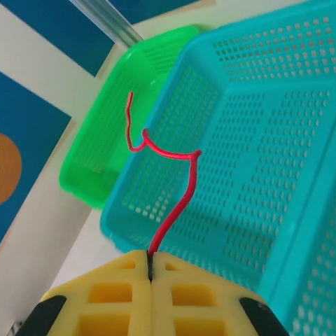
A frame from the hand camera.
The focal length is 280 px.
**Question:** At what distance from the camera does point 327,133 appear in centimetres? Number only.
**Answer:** 24.3

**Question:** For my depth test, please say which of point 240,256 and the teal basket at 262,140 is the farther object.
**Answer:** teal basket at 262,140

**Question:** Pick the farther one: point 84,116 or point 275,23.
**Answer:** point 84,116

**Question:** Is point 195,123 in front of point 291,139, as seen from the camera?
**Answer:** No

